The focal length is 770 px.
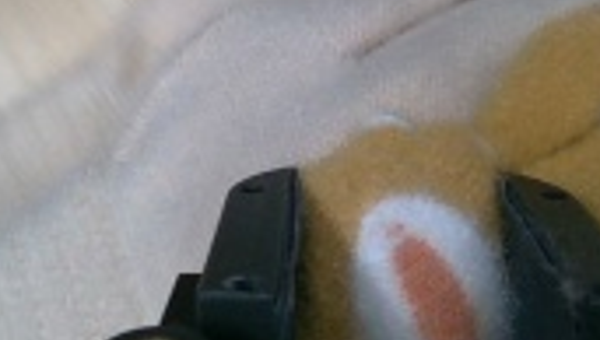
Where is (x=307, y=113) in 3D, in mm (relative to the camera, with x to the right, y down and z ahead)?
(1, -10, 134)

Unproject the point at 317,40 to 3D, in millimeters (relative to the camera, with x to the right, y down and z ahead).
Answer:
(3, -24, 142)

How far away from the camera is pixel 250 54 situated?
0.145 meters

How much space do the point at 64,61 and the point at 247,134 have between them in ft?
0.354

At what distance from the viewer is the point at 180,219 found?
13.7 centimetres

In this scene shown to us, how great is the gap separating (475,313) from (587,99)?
35 mm

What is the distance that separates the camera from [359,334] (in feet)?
0.259

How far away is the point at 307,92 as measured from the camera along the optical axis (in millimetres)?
137

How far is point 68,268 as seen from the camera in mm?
139

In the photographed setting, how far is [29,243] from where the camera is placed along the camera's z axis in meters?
0.143

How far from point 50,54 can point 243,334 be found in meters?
0.178

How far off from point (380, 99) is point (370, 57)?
0.038 feet

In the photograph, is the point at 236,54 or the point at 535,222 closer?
the point at 535,222

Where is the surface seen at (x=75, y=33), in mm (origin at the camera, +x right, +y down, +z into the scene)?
(-66, -40, 226)

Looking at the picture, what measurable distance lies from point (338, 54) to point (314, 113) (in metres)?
0.014

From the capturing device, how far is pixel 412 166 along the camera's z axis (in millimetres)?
84

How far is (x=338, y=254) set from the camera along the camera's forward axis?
81mm

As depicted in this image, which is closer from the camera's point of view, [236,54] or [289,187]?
[289,187]

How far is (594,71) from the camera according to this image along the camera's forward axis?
0.097 metres
